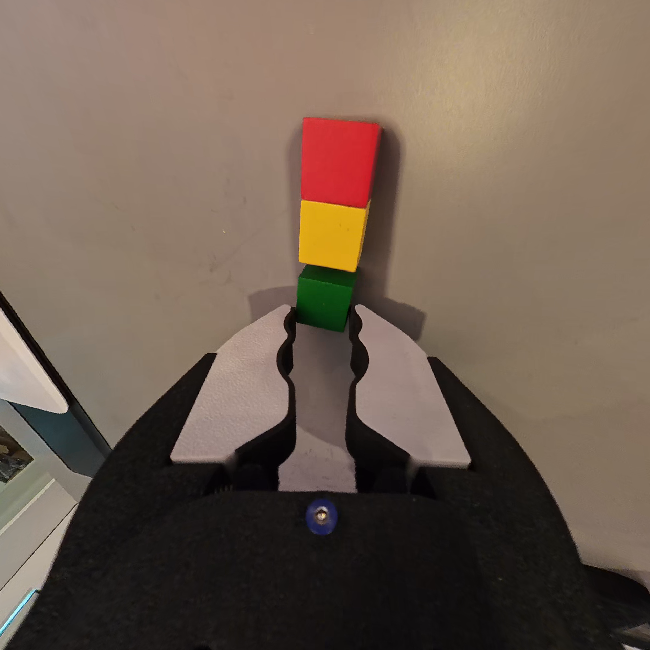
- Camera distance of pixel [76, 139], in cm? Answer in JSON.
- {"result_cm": 13.5}
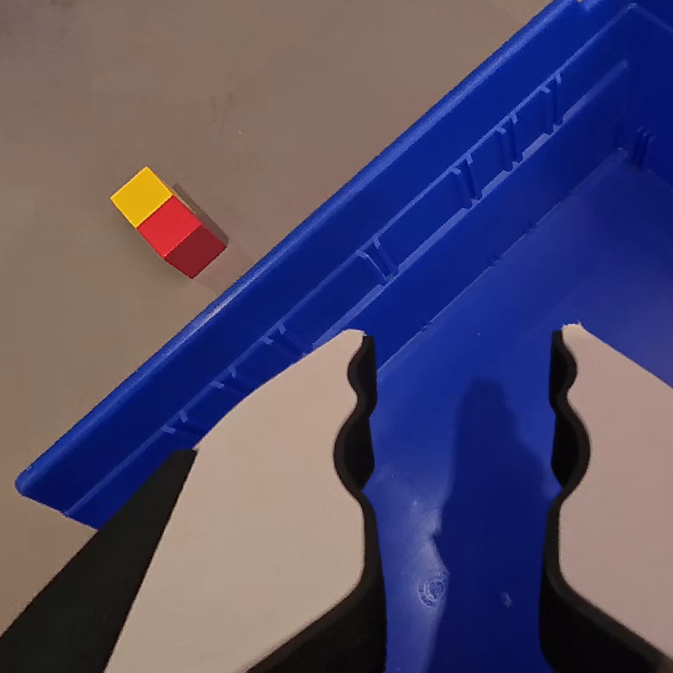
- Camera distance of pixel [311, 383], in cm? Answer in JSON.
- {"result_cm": 11.2}
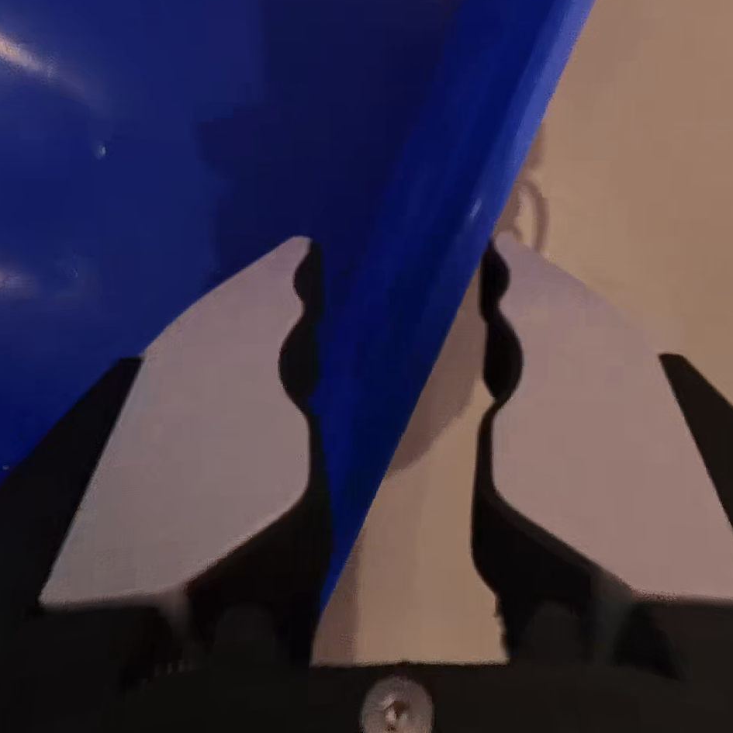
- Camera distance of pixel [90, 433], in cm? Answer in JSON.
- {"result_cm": 8.6}
